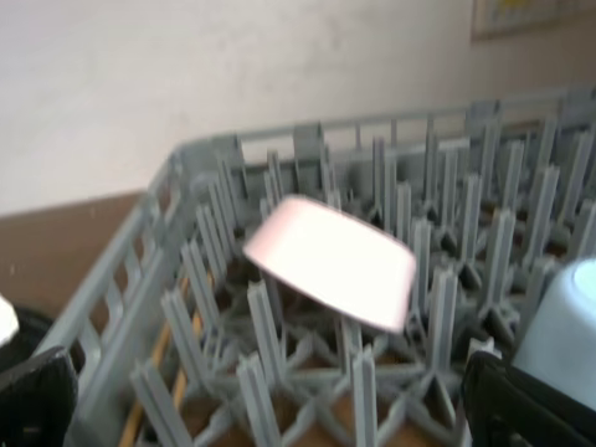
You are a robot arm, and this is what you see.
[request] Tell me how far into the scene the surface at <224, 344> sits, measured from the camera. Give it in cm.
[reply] 30.7 cm
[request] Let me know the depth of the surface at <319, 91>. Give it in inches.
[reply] 22.9 in
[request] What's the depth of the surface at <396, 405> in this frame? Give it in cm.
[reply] 24.9 cm
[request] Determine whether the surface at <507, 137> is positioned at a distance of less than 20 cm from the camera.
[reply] No
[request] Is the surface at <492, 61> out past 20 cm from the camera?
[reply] Yes
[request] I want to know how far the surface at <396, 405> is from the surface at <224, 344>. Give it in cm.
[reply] 13.1 cm
